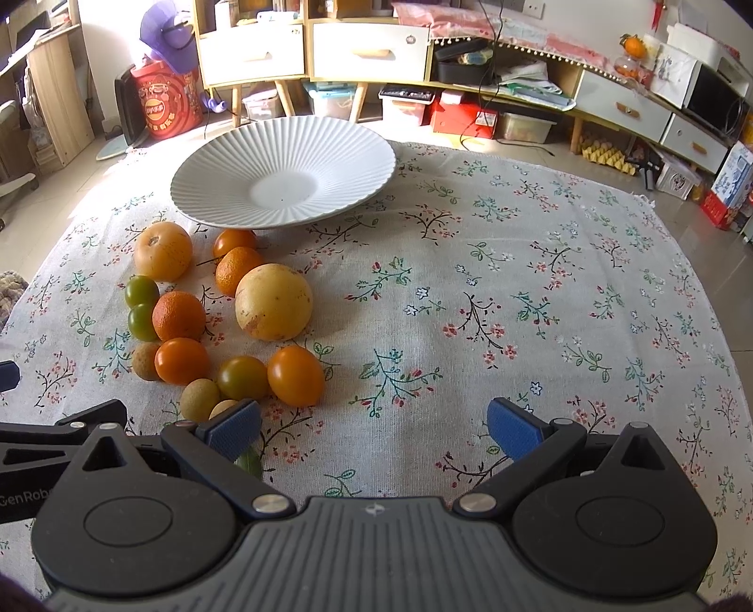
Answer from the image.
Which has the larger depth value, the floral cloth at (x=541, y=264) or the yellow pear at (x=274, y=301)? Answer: floral cloth
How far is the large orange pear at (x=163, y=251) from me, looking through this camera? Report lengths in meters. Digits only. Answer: 0.225
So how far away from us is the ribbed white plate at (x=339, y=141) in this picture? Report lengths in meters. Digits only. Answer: 0.332
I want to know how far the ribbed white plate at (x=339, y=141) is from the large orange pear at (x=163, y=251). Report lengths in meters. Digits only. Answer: 0.210
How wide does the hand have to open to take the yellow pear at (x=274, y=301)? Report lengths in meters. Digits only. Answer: 0.049
